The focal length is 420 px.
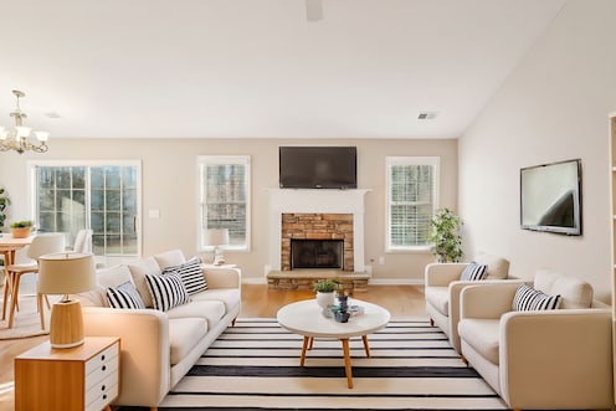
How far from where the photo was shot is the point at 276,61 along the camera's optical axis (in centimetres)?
458

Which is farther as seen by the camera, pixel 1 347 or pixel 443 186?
pixel 443 186

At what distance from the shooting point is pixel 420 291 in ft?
20.8

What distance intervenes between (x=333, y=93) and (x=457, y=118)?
1.94 m

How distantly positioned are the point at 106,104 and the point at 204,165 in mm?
1758

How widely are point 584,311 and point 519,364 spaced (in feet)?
1.80

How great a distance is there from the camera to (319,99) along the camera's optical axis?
5.46 meters

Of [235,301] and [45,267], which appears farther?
[235,301]

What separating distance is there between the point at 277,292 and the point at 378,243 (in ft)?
5.91

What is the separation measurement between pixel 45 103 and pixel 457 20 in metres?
5.24

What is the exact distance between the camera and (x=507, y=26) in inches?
154

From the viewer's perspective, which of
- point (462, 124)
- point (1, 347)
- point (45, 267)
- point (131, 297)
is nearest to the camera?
point (45, 267)

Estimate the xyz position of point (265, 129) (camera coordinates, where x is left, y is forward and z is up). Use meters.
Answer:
(0.65, 6.46, 1.16)

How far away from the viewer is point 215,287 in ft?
15.2

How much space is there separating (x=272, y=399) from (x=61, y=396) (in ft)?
4.26

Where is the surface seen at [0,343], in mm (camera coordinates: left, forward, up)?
(2976, 4159, -1335)

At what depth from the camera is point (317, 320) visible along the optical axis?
11.4ft

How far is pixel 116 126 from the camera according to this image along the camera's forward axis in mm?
6417

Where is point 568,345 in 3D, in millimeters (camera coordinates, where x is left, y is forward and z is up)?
(-1647, 2629, -888)

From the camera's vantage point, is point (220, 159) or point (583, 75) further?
point (220, 159)

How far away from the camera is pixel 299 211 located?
6.76m

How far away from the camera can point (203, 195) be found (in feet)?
22.8

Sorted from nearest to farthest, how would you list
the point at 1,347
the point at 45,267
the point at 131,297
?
1. the point at 45,267
2. the point at 131,297
3. the point at 1,347
